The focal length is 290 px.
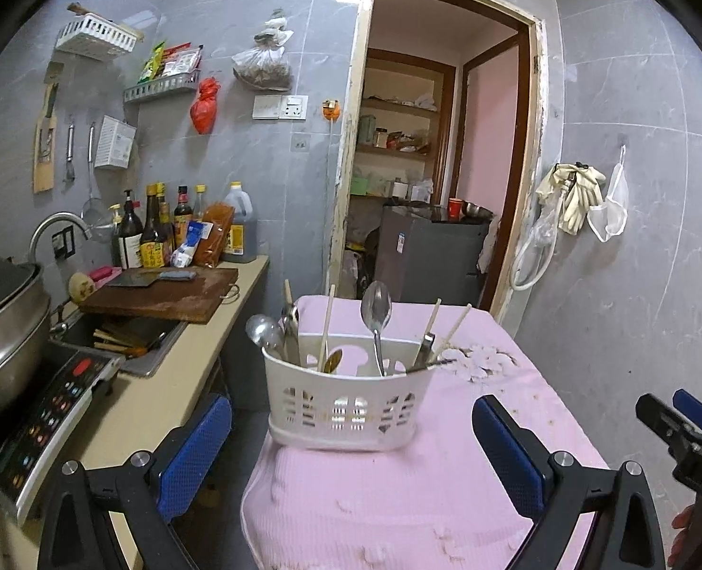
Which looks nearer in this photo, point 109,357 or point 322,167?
point 109,357

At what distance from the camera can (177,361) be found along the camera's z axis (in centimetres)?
40.3

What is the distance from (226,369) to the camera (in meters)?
1.09

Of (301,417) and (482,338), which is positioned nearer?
(301,417)

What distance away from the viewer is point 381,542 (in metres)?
0.19

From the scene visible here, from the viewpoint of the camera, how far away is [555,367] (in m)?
0.87

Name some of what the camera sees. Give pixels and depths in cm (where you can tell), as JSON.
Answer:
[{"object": "pot", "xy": [5, 324]}, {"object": "induction cooker", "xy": [48, 418]}, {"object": "sink", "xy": [118, 336], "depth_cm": 50.0}, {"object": "white slotted utensil basket", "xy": [342, 400], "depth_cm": 27.4}, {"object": "ladle", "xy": [260, 331], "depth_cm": 29.6}, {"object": "open doorway", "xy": [432, 172], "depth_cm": 211.1}]

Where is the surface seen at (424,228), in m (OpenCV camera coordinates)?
(0.349, -0.275, 1.346)

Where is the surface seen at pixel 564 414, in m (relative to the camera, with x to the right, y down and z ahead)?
(0.375, 0.215, 0.371)

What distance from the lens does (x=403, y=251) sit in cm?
143.9

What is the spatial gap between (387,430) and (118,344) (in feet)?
1.85

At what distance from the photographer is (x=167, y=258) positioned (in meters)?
0.76

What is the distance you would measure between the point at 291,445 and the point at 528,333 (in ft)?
3.70

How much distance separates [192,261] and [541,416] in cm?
94.7

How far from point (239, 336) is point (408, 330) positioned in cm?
71.3

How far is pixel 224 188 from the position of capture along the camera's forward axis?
856mm

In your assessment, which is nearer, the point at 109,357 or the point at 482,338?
the point at 109,357

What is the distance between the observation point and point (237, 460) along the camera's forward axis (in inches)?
37.49
